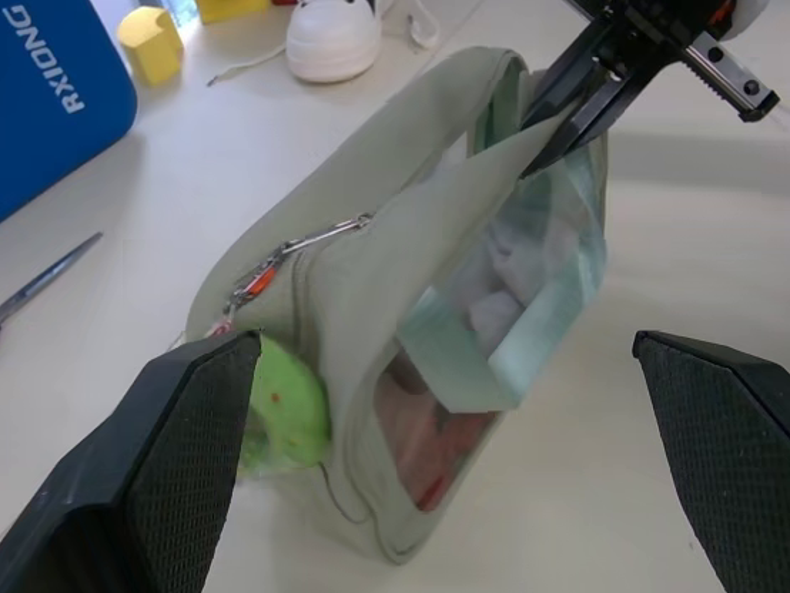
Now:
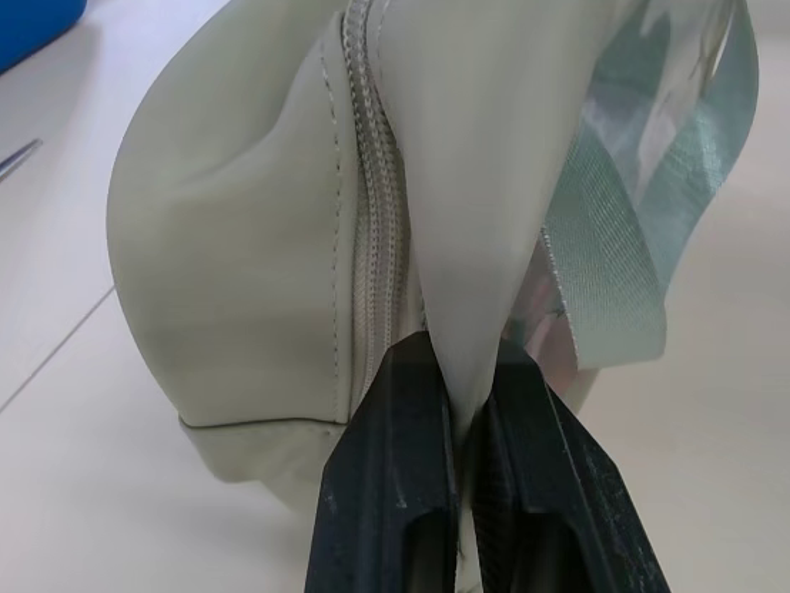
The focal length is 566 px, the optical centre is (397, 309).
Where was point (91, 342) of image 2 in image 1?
hidden
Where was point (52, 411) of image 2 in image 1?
hidden
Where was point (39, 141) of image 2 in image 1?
[100, 234]
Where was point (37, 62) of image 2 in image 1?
[94, 166]
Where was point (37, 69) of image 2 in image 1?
[94, 172]
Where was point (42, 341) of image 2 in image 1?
[111, 397]
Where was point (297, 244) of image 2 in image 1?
[323, 353]
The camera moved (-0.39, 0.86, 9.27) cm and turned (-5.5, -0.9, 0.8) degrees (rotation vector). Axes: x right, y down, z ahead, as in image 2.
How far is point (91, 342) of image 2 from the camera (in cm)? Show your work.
In image 1: hidden, so can't triangulate
Estimated depth ~ 25.8 cm
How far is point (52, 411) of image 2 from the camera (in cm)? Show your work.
In image 1: hidden, so can't triangulate
Estimated depth ~ 23.7 cm
